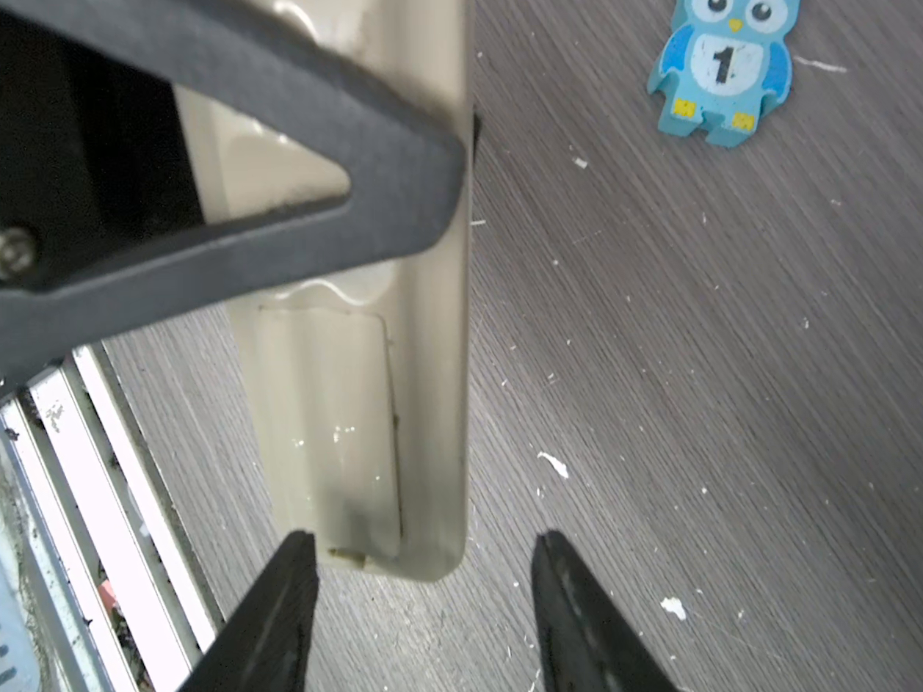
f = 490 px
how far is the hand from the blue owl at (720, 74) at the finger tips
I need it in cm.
22.4
